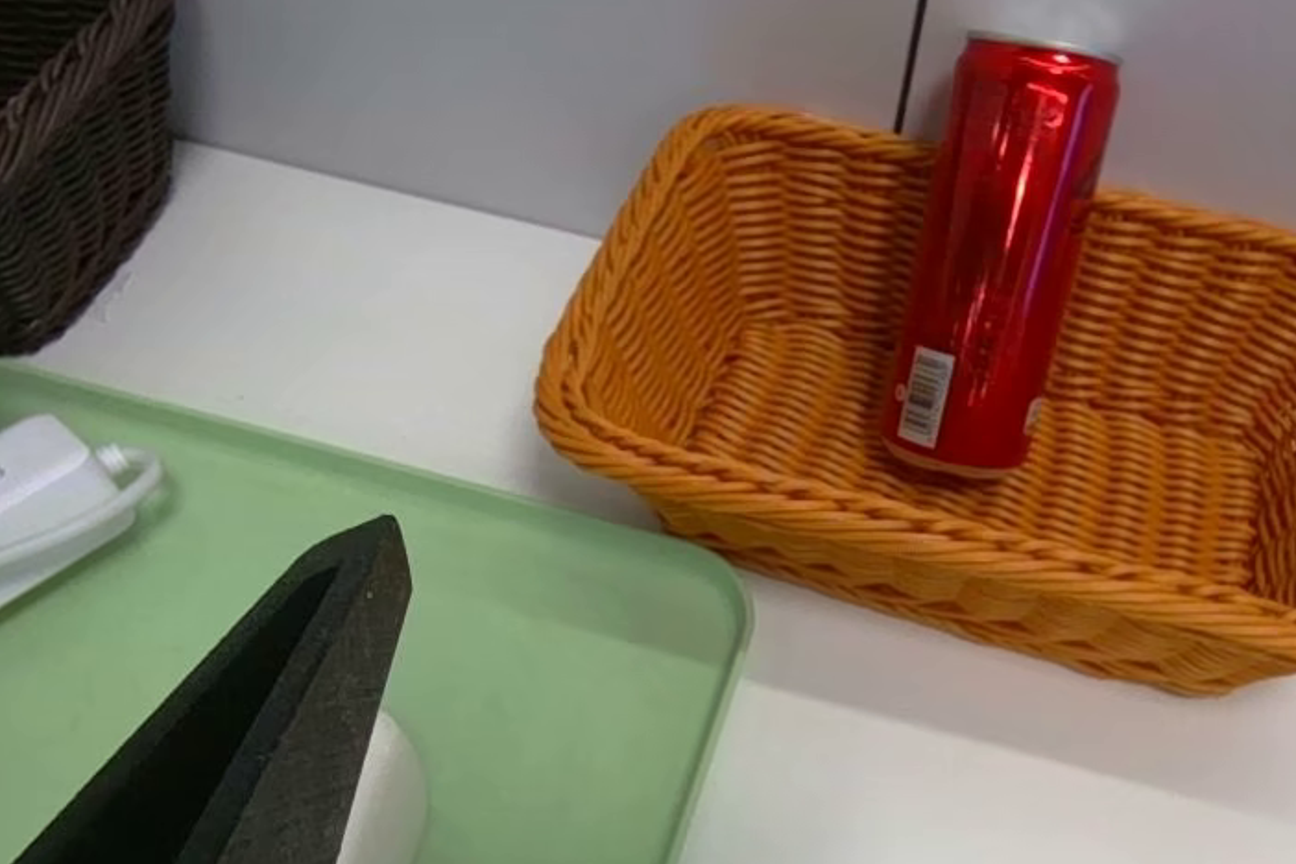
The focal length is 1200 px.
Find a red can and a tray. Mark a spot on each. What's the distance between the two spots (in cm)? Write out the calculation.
Red can: at (1036, 87), depth ≈ 39.4 cm
Tray: at (576, 613), depth ≈ 43.6 cm
Difference in the image plane ≈ 23.5 cm
Depth difference = 43.6 − 39.4 = 4.2 cm
Straight-line distance = √(difference in the image plane² + depth difference²) = √(23.5² + 4.2²) = 23.9 cm
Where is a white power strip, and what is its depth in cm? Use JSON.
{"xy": [28, 480], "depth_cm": 41.0}
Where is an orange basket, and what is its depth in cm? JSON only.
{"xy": [1250, 397], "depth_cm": 48.7}
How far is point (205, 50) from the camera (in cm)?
53.7
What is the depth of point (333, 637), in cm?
9.7
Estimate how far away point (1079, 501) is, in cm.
47.5
